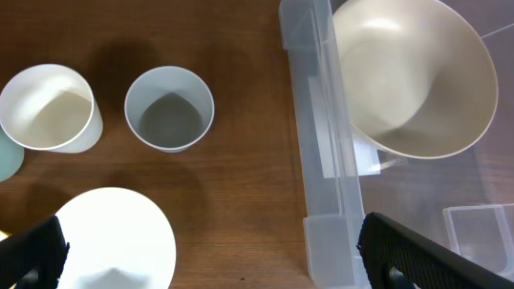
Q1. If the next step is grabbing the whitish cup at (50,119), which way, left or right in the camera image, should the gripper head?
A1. left

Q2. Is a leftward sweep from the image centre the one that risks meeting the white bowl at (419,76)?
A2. no

